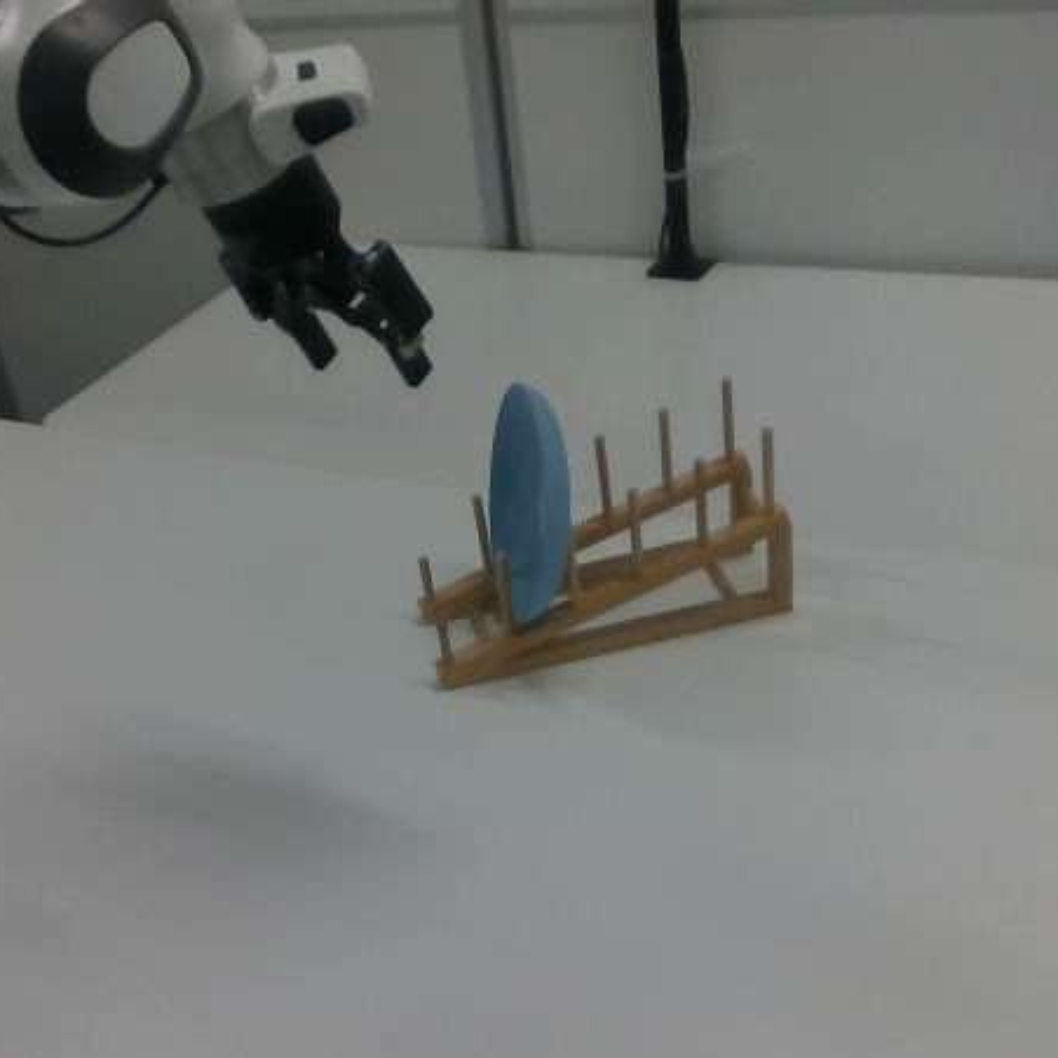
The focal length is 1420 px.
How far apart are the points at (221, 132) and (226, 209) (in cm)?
6.1
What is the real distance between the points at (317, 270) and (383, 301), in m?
0.050
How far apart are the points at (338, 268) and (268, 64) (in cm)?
12.4
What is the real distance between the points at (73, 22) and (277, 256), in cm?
19.2
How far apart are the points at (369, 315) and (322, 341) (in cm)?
9.9
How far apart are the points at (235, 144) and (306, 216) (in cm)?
6.6
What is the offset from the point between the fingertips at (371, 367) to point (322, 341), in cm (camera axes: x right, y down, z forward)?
-3.5, -2.0, 2.0
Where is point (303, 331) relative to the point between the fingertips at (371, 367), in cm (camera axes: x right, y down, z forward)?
-4.6, -2.5, 0.6
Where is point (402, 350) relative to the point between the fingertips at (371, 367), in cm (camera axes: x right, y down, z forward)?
2.3, -0.3, -5.5
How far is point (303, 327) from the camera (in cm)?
96.2
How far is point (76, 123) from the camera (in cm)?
69.1
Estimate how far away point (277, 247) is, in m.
0.845
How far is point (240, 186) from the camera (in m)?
0.808
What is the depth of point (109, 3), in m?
0.705
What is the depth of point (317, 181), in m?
0.846
